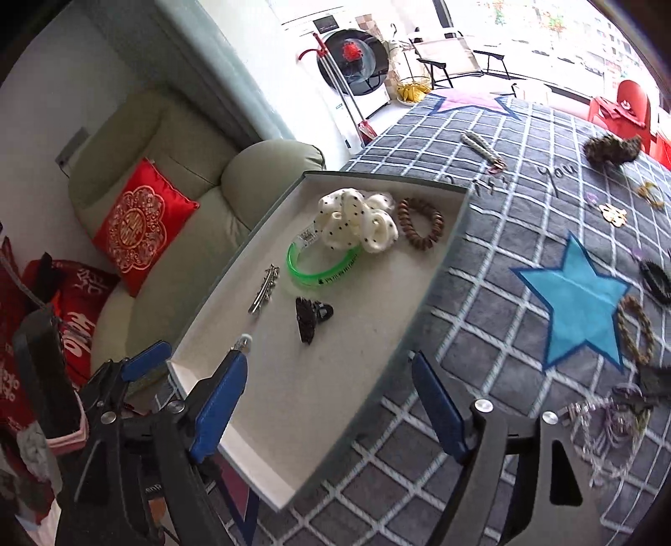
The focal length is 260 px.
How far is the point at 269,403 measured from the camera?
20.4 centimetres

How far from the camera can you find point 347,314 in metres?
0.215

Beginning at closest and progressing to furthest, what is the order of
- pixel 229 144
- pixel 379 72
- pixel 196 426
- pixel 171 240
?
pixel 196 426 → pixel 171 240 → pixel 229 144 → pixel 379 72

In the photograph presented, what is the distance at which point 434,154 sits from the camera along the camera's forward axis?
0.921 feet

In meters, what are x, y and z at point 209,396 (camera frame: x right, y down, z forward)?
(-0.043, 0.039, 0.080)

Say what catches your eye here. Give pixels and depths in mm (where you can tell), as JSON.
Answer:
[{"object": "spiked silver hair clip", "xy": [263, 290], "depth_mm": 264}, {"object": "polka-dot scrunchie", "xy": [358, 221], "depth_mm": 197}, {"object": "pearl strand", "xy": [482, 148]}, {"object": "brown bead bracelet", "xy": [421, 223]}, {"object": "green bangle", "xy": [319, 269]}, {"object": "dark scrunchie", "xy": [613, 148]}]

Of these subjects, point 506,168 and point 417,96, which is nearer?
point 506,168

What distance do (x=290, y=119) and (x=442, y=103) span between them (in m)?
0.714

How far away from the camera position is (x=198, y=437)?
64 millimetres

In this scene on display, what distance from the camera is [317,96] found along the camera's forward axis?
0.929 metres

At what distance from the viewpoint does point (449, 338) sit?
6.79 inches

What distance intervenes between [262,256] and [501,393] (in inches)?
10.83

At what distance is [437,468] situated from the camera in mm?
130

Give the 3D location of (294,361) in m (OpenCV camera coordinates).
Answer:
(-0.029, 0.064, 0.214)

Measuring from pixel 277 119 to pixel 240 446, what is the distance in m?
0.955

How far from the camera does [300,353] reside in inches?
8.49

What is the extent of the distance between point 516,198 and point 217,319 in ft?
1.162

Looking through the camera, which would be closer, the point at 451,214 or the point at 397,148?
the point at 451,214
